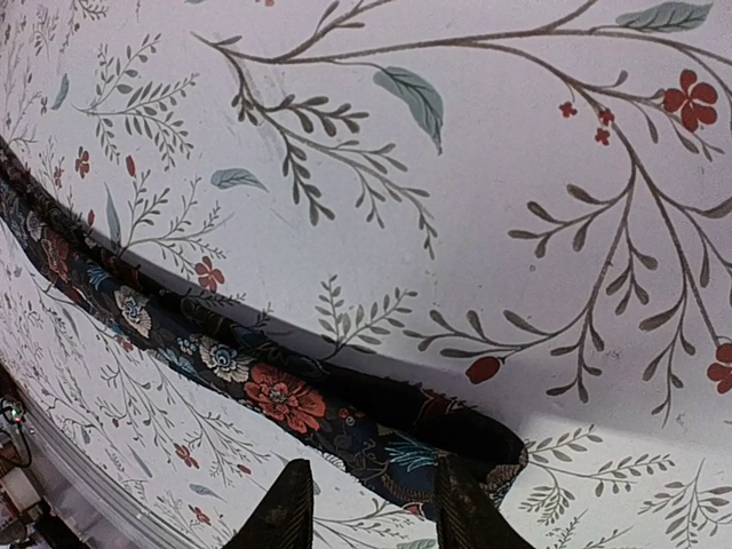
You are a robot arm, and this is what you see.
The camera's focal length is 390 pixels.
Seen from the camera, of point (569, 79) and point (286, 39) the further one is point (286, 39).
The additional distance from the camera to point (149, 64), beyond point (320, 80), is 2.3 cm.
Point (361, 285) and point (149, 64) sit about 12.3 cm from each other.
